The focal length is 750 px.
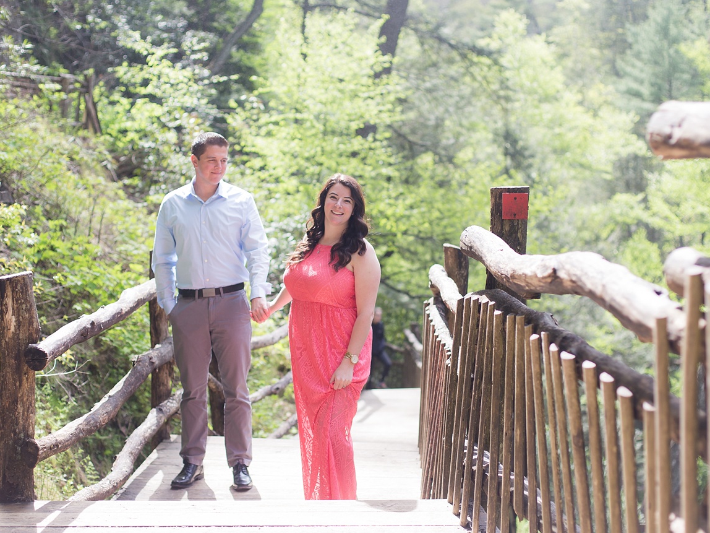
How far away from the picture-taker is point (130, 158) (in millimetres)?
11467

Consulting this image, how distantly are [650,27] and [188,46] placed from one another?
17.3m

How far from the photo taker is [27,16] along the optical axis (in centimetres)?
1209

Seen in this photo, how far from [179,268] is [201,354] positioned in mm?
477

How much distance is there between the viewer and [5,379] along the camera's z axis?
123 inches

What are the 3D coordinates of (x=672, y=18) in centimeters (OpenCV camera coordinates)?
(1019, -795, 2397)

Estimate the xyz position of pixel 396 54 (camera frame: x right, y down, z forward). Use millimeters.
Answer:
(1083, -5501, 19391)

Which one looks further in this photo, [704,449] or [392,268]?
[392,268]

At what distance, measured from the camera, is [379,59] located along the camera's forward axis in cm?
1326

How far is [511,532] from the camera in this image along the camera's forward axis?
413cm

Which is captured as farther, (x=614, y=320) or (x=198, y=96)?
(x=614, y=320)

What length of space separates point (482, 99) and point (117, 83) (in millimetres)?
9891

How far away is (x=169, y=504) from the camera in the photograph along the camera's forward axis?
3.16 m

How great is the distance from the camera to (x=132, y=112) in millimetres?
10772

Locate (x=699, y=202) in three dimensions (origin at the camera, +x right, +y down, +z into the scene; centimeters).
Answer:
(885, -165, 1917)

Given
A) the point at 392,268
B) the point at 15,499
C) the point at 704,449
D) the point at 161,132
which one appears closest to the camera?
the point at 704,449

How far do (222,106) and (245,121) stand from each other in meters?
0.54

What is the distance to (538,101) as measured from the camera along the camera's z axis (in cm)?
2107

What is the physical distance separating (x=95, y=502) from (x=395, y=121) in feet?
44.8

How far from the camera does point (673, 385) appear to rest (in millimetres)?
20063

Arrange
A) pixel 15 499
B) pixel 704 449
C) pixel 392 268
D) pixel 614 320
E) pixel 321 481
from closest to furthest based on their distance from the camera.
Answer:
pixel 704 449 → pixel 15 499 → pixel 321 481 → pixel 392 268 → pixel 614 320

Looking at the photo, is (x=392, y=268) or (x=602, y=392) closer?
(x=602, y=392)

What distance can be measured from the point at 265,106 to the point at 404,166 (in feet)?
11.1
